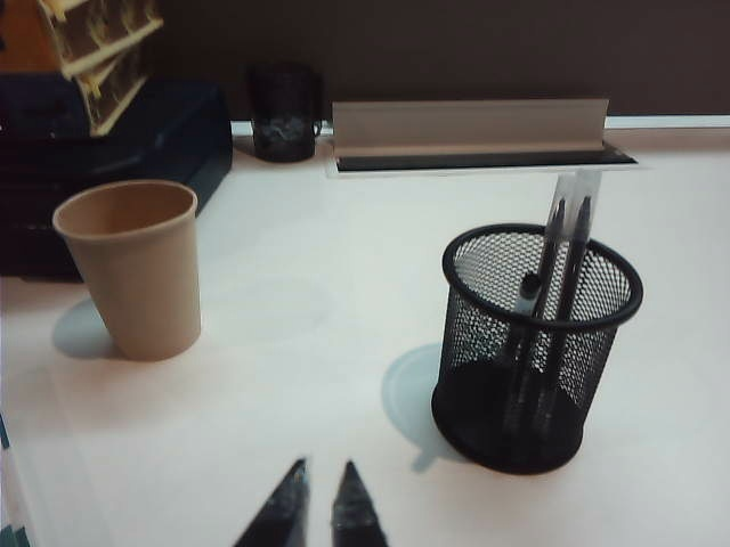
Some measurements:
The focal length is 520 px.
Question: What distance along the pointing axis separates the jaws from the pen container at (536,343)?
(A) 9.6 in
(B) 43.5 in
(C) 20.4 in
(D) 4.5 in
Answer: D

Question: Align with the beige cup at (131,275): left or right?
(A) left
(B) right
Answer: A

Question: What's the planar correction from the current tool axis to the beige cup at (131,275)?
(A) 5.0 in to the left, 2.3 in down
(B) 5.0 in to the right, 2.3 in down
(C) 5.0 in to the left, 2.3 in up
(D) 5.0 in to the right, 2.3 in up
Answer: A

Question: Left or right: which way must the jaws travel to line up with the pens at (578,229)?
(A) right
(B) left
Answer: A

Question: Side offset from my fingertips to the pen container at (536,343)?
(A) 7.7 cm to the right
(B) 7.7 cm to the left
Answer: A

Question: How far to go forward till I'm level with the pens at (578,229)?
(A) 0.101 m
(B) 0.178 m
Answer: B

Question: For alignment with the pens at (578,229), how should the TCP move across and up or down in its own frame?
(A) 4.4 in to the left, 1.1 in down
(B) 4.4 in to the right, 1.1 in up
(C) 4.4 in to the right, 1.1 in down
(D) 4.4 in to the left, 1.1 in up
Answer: C

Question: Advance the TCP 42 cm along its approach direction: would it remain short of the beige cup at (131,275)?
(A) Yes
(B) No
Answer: B

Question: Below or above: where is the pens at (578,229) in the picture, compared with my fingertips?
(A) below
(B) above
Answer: B

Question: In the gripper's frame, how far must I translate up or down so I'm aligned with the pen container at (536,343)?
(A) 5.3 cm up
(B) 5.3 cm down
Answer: B

